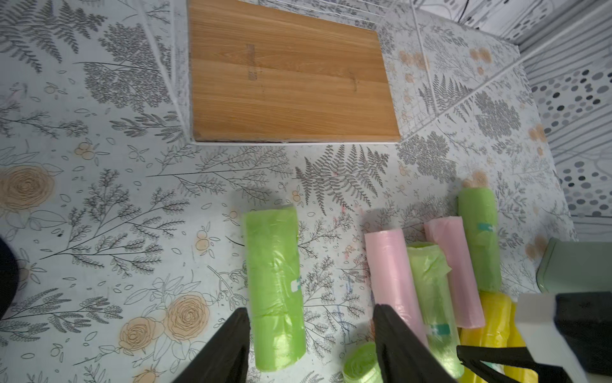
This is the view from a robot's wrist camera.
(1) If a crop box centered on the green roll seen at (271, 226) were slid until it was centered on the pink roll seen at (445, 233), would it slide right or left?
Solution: right
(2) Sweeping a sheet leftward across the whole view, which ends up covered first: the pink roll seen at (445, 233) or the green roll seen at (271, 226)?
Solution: the pink roll
